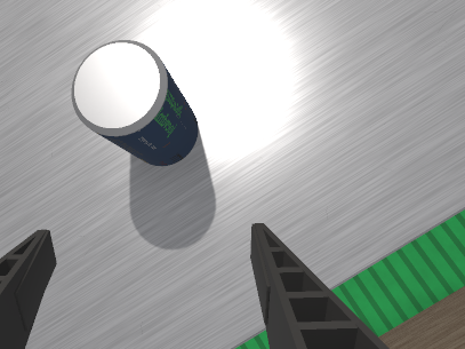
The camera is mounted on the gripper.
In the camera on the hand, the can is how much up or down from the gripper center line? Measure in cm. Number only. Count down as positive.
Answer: -1.9
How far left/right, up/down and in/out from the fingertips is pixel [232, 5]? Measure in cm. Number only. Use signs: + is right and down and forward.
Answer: [5.7, -6.3, 28.5]
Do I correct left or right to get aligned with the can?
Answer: left
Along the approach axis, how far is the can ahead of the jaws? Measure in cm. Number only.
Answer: 11.7
